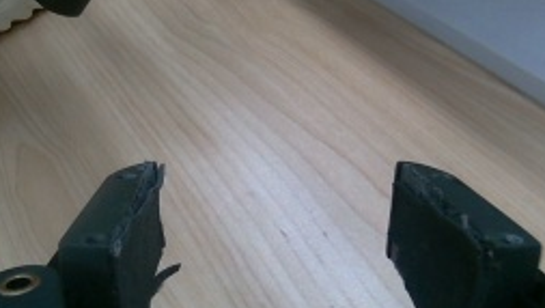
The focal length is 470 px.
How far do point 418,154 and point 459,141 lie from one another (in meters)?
0.020

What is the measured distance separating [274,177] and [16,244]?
0.125 meters

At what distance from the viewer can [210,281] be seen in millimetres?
192

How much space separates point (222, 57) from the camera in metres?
0.266

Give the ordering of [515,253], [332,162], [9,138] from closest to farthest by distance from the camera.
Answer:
[515,253] < [332,162] < [9,138]

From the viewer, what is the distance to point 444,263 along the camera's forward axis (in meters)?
0.081

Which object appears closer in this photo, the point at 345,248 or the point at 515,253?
the point at 515,253

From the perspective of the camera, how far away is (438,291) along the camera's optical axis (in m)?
0.083

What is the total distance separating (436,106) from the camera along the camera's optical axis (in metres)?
0.233

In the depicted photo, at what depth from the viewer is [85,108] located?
0.833 ft

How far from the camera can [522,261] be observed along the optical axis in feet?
0.233

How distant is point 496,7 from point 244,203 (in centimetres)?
16.8

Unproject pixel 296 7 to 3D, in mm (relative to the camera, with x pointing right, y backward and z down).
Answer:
(13, -284, -87)

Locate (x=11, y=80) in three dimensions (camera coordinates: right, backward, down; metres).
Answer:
(-0.158, -0.272, -0.044)

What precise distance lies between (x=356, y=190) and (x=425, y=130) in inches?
1.83

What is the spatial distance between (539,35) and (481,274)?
20.9cm

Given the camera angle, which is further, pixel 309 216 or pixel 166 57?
pixel 166 57

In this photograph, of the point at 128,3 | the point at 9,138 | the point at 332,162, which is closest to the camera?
the point at 332,162

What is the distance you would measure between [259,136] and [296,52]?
2.34 inches

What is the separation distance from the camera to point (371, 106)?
23.7 centimetres

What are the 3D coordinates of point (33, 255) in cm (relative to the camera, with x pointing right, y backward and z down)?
(-11.0, -20.5, 4.7)

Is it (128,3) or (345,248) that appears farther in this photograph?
(128,3)

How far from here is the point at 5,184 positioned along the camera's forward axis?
22.9 centimetres
